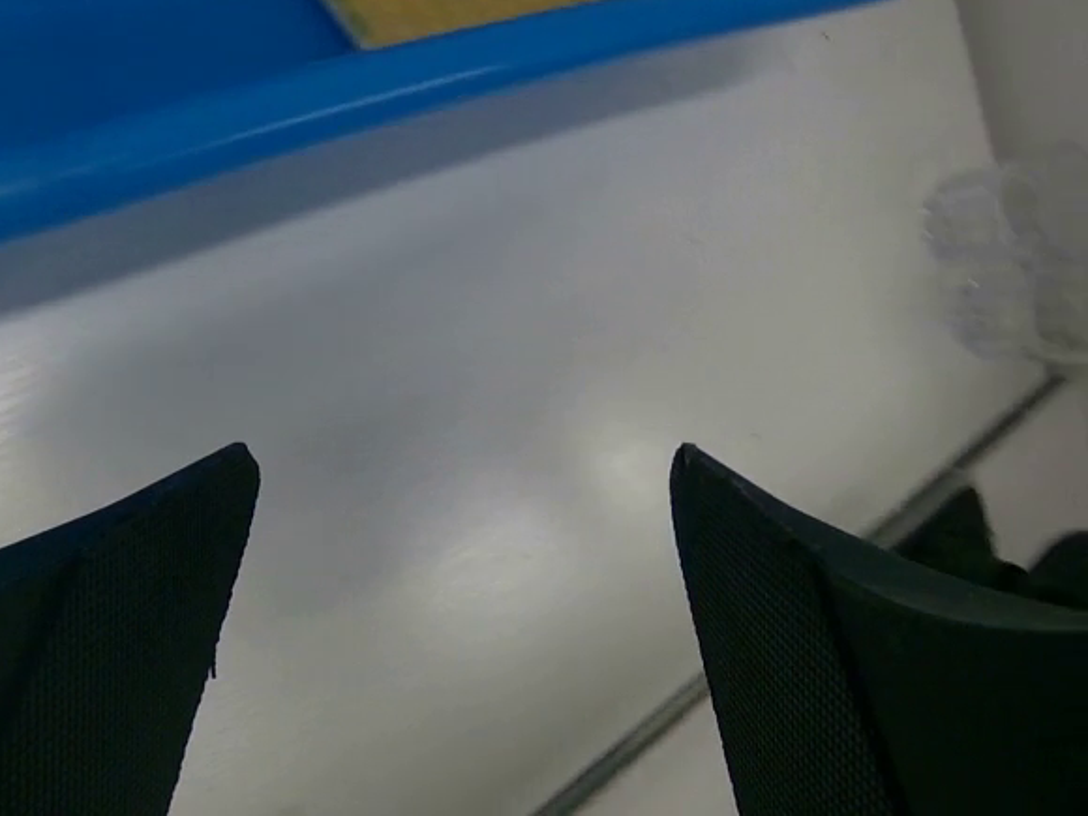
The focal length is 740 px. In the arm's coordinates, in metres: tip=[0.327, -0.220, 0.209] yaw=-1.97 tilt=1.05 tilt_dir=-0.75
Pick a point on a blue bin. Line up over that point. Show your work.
Blue bin: at (85, 64)
Going straight down, the gripper lands at: (242, 435)
Offset right in the image ≈ -0.067 m
Offset up in the image ≈ 0.145 m
Image right, in the arm's axes = (cos(yaw), sin(yaw)) = (cos(-1.97), sin(-1.97)) = (-0.389, -0.921)
Image up, in the arm's axes = (-sin(yaw), cos(yaw)) = (0.921, -0.389)
Move = offset right × image right + offset up × image up = -0.067 × (-0.389, -0.921) + 0.145 × (0.921, -0.389) = (0.160, 0.005) m
Goal = tip + move = (0.327, -0.220) + (0.160, 0.005) = (0.487, -0.215) m
Distance to move = √(0.160² + 0.005²) = 0.160 m
Already lined up (within 0.02 m)? 0.160 ≥ 0.02, so no
